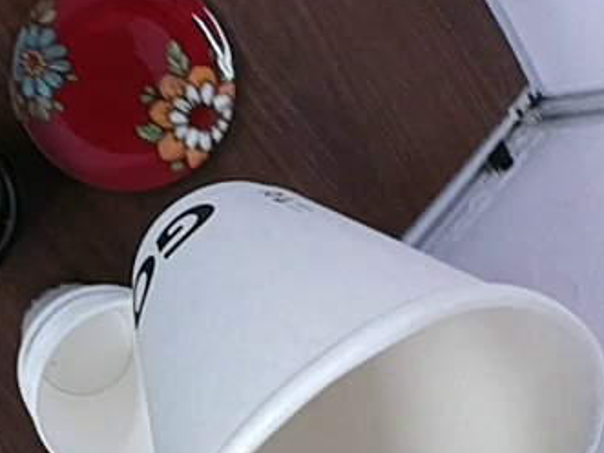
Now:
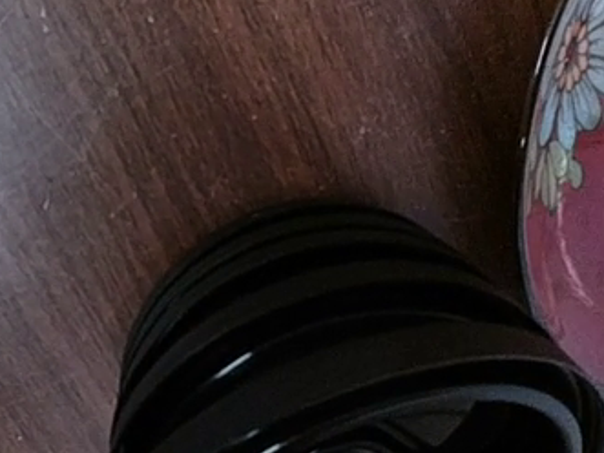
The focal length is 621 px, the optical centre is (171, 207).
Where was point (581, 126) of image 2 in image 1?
[52, 87]
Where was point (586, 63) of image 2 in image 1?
[46, 63]
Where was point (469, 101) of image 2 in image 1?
[2, 93]
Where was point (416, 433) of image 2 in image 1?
out of view
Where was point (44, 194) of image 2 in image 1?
out of view
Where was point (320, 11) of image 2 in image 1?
out of view
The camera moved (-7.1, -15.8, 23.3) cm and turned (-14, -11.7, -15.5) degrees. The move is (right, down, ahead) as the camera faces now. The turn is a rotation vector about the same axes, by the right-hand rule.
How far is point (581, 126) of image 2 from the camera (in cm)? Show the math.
In image 1: (52, 87)
Lens distortion: too large to triangulate
Depth ≈ 13.8 cm
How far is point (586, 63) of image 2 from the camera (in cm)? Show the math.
In image 1: (46, 63)
Lens distortion: too large to triangulate
Depth ≈ 13.2 cm
